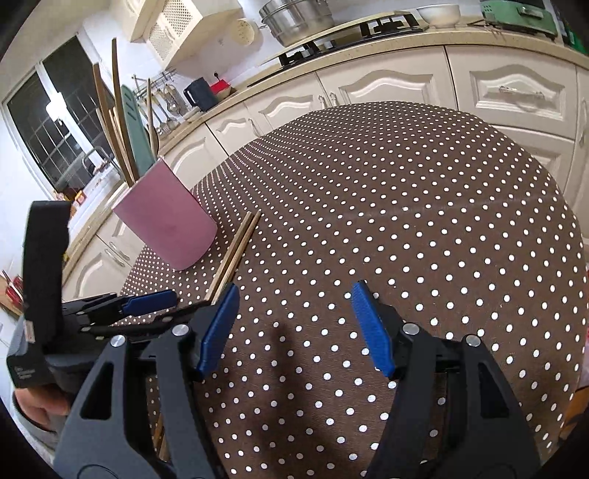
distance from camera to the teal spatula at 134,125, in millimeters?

That's 164 mm.

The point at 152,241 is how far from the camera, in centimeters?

The point at 152,241 sits about 21.4 cm away.

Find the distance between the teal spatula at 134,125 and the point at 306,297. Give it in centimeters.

Somewhere around 22.1 cm.

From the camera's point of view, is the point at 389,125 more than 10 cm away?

yep

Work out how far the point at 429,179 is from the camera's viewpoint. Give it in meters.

Estimated at 0.160 m.

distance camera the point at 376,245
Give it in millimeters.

Close to 146 mm.

